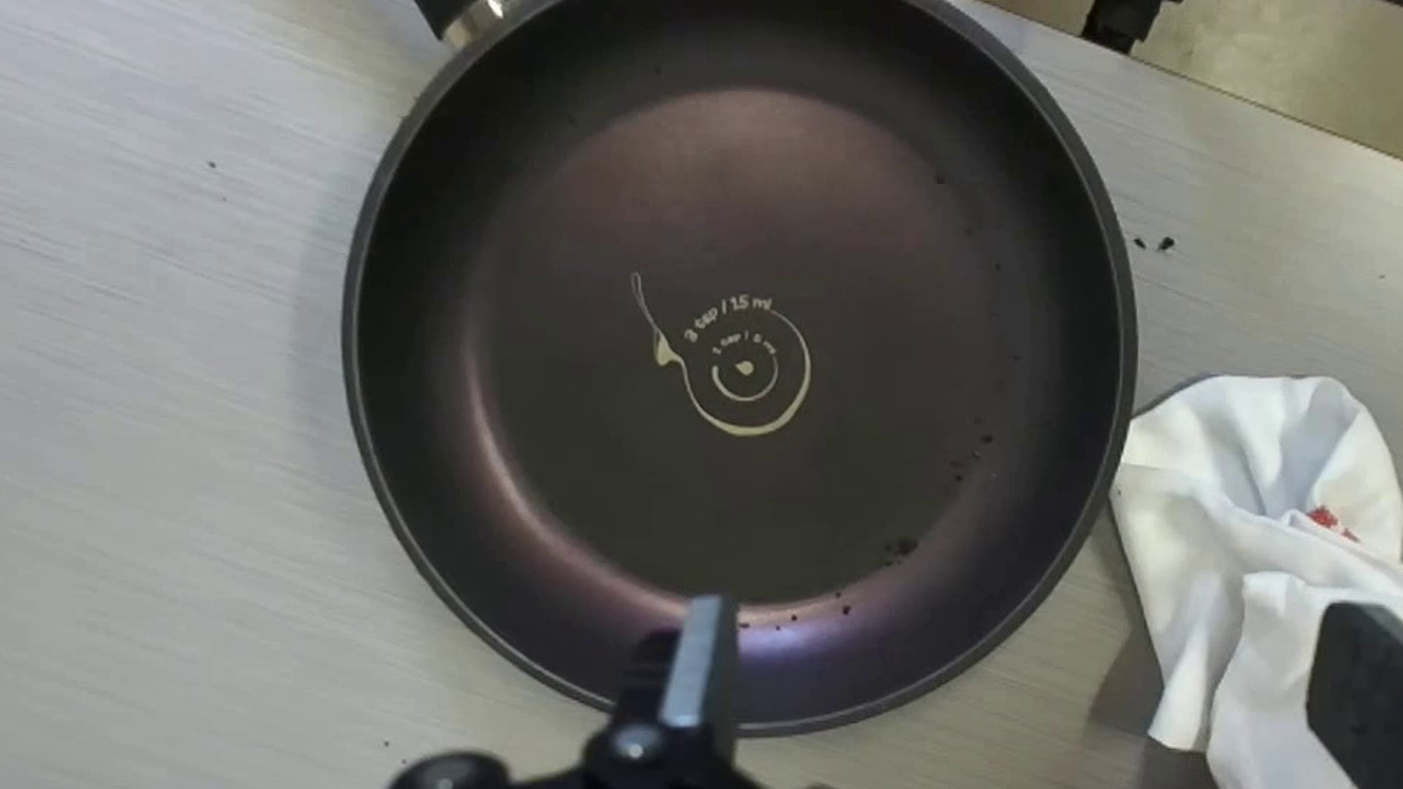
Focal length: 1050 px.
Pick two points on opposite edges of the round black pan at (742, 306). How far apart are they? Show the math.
Real size ≈ 32.0 cm
Opposite edges: (347, 367), (1133, 367)
Apparent size = 1133 − 347 = 786 px
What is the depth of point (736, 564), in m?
0.504
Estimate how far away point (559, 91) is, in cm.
44.1
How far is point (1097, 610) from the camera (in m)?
0.502
